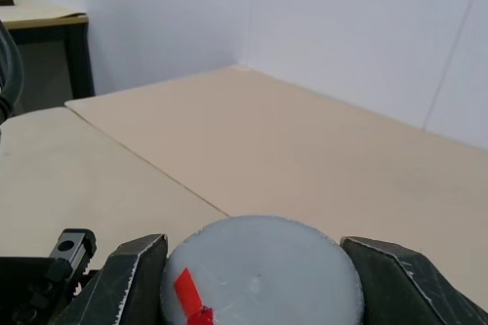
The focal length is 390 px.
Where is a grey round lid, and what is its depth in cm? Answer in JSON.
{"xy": [279, 285], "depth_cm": 8.8}
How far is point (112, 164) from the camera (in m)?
0.45
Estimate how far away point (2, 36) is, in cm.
15.0
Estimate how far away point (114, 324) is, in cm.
6.0
